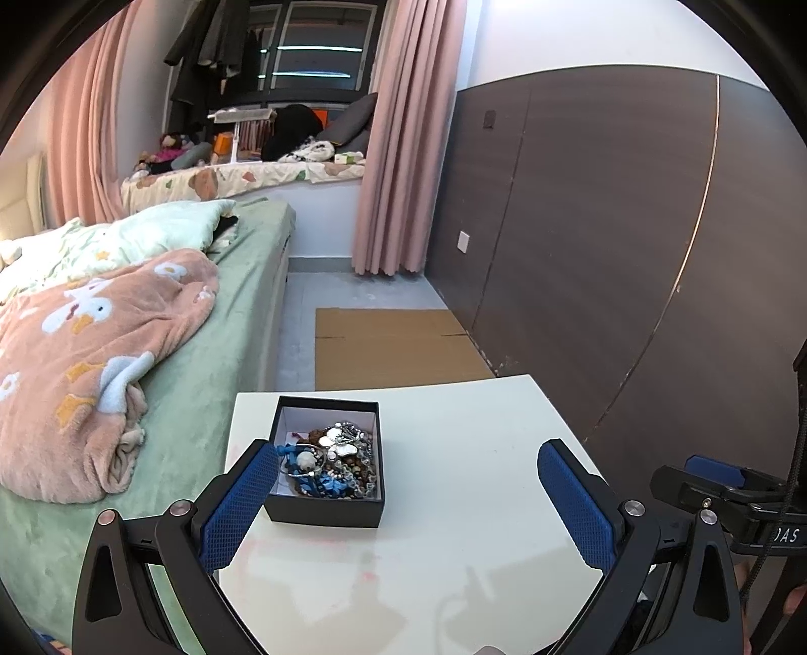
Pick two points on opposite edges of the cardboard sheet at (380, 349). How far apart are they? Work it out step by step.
Physical size ≈ 67.1 cm
Opposite edges: (315, 349), (475, 349)
Size in the image = 475 − 315 = 160 px
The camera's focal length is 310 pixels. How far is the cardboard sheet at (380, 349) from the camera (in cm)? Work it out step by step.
Depth = focal length × physical size ÷ size in the image = 310 × 67.1 ÷ 160 = 130.0 cm
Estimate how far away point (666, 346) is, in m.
0.500
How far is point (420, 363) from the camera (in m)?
1.196
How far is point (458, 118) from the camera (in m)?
1.297
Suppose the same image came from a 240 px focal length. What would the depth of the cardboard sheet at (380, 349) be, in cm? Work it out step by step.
Depth = focal length × physical size ÷ size in the image = 240 × 67.1 ÷ 160 = 100.6 cm
